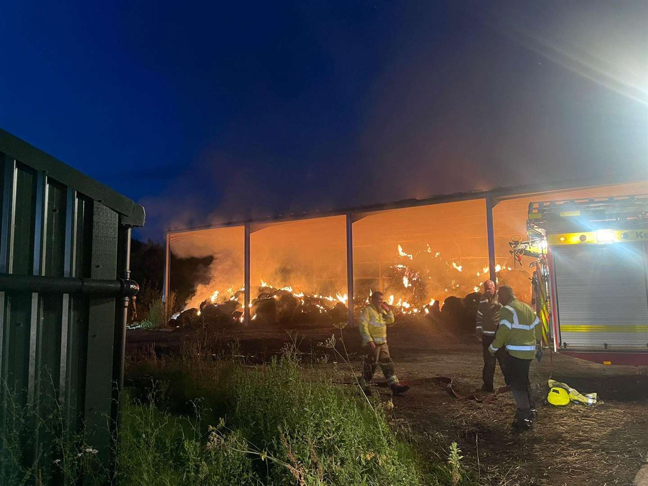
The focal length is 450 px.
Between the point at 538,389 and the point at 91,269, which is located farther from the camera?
the point at 538,389

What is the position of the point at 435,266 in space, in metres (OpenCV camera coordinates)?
(4.45, 0.94, 17.94)

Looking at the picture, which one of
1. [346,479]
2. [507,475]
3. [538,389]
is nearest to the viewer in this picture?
[346,479]

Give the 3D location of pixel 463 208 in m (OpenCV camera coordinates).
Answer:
(4.78, -1.19, 15.36)

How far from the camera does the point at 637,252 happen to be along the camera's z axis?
7.20m

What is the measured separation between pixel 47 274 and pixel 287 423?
2272mm

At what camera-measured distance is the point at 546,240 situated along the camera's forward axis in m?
7.62

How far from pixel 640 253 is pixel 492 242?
5291 millimetres

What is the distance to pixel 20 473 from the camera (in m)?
2.45

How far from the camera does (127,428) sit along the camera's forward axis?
3848 mm

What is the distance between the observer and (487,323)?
721cm

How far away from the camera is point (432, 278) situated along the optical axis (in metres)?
17.9

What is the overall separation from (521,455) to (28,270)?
429cm

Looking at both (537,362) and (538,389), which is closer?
(538,389)

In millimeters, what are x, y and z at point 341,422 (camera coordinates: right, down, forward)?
(139, 1411, 3525)

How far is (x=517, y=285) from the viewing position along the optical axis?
16.0 metres

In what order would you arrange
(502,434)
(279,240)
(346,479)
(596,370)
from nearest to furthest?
(346,479) < (502,434) < (596,370) < (279,240)

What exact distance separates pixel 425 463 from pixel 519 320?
2.40 metres

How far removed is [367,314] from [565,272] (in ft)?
11.7

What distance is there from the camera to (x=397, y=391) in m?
6.43

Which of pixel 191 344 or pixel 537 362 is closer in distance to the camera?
pixel 191 344

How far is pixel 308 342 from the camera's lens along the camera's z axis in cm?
1235

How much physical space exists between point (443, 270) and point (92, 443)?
16.2 meters
